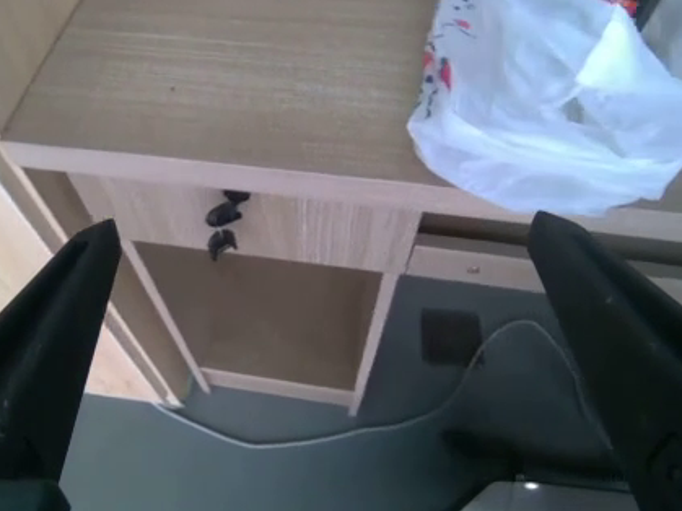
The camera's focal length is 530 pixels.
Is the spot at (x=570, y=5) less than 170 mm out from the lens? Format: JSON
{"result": false}

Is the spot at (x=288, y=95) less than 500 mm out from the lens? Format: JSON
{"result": true}

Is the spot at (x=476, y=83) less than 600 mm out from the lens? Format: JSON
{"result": true}

